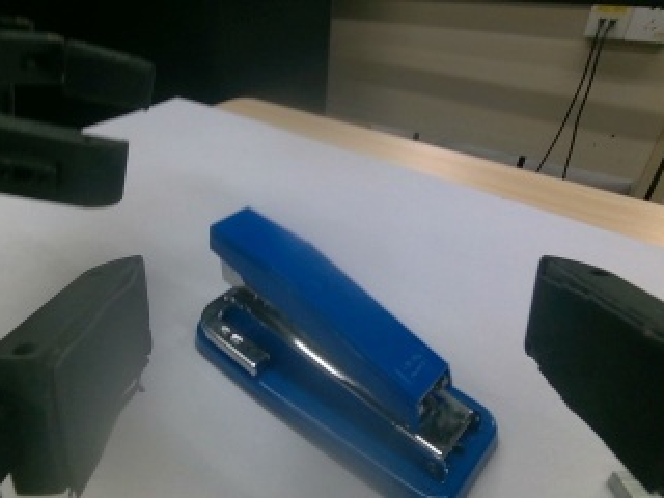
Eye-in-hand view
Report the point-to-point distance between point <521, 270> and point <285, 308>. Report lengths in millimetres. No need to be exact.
151 mm

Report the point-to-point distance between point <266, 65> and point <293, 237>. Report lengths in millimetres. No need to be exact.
968 mm

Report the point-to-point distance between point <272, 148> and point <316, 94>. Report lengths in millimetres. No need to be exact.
926 mm

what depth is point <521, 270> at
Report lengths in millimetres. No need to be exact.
261 mm

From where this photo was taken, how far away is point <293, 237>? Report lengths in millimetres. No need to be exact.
186 mm

